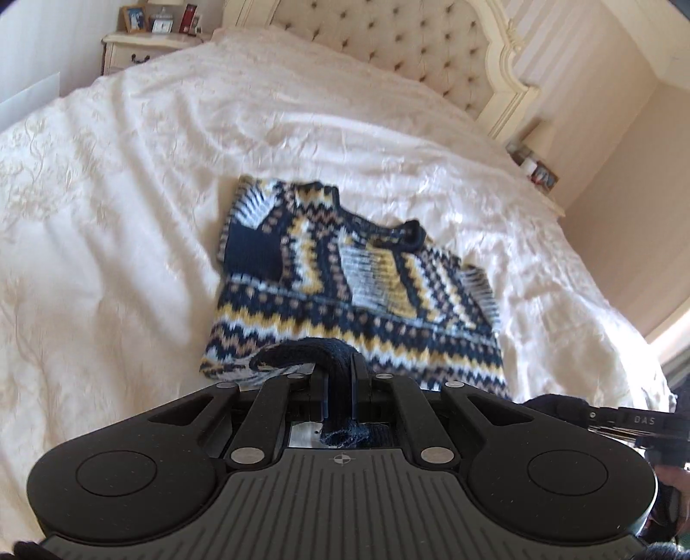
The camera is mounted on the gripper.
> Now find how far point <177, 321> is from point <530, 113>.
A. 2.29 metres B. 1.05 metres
A
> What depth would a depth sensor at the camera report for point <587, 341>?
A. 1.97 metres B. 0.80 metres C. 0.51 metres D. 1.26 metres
C
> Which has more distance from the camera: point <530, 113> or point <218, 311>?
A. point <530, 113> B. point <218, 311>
A
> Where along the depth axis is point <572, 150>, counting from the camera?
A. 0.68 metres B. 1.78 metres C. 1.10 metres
B
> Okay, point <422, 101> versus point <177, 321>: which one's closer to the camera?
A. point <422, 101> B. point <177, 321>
B
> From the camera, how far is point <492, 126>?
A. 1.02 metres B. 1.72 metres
B
